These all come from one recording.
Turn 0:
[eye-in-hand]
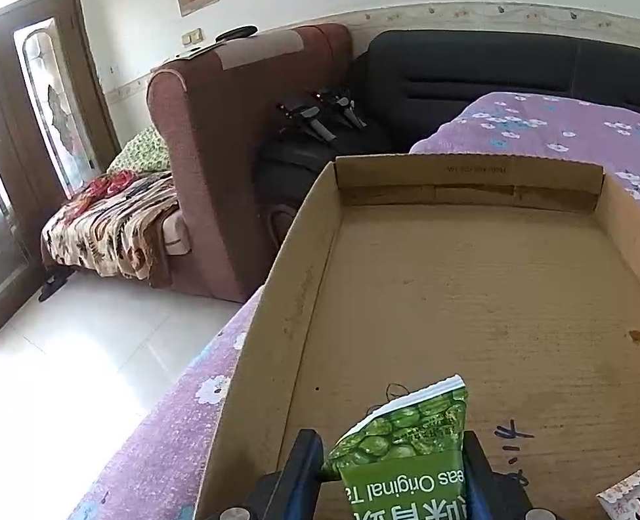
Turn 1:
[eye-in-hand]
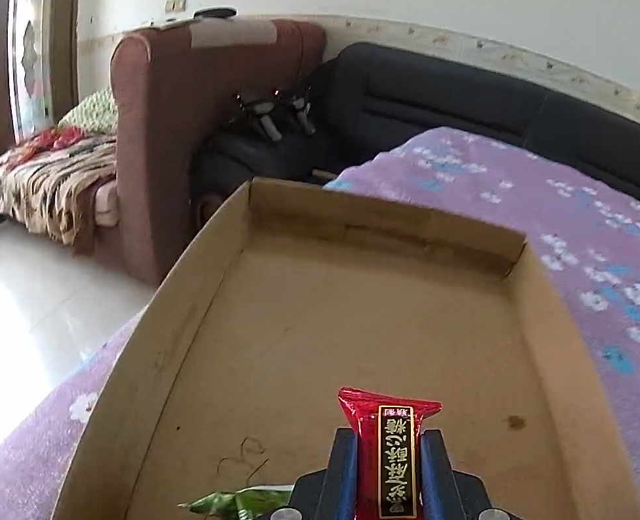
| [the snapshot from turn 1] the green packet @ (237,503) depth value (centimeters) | 12 |
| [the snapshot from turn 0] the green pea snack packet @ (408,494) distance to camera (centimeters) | 8 |
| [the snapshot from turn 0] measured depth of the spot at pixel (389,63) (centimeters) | 147 |
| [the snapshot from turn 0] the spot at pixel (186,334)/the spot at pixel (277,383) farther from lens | spot at pixel (186,334) |
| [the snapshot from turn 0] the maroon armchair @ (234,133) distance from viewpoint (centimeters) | 123 |
